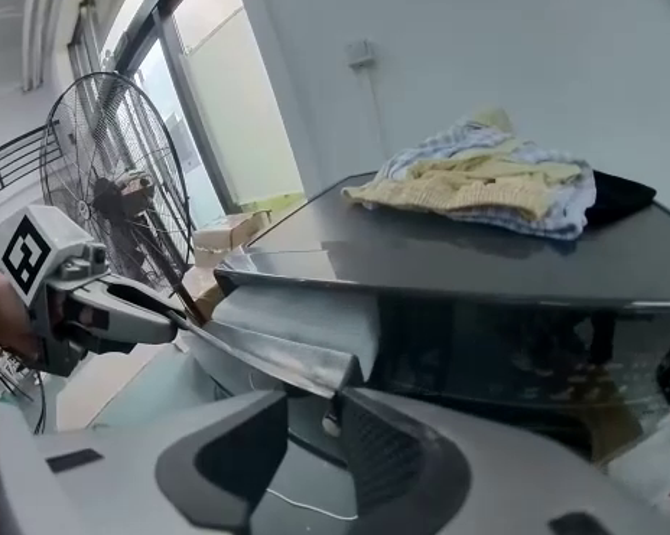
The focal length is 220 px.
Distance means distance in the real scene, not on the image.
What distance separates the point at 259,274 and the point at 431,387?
17.2 cm

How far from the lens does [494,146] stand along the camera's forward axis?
231mm

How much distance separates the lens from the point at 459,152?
0.226 metres

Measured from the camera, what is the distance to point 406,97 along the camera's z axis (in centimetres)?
61.4

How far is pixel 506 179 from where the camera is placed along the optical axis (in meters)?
0.188

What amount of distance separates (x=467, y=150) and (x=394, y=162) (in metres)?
0.089

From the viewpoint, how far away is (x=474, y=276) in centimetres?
12.1

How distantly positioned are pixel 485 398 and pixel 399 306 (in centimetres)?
11.3

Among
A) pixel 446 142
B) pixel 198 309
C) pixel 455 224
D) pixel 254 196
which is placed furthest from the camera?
pixel 254 196

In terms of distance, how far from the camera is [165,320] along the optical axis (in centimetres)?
16.0

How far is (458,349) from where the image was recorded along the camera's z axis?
126 mm

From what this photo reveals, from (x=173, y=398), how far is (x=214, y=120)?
1919 millimetres

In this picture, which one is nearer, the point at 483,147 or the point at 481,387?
the point at 481,387

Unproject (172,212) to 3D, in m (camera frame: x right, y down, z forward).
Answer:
(-1.793, -0.649, 2.034)

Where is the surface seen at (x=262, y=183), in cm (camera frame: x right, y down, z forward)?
(-51.2, -60.8, 146.6)

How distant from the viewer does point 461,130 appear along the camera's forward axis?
11.21 inches

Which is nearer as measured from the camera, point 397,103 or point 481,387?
point 481,387

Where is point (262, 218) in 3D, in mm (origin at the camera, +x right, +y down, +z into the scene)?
(-455, -315, 1315)

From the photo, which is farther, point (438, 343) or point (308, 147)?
point (308, 147)

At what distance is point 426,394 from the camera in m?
0.156

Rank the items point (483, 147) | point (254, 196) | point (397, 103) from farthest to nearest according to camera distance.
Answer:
point (254, 196), point (397, 103), point (483, 147)

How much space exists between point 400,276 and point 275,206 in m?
1.540

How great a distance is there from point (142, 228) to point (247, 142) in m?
1.028
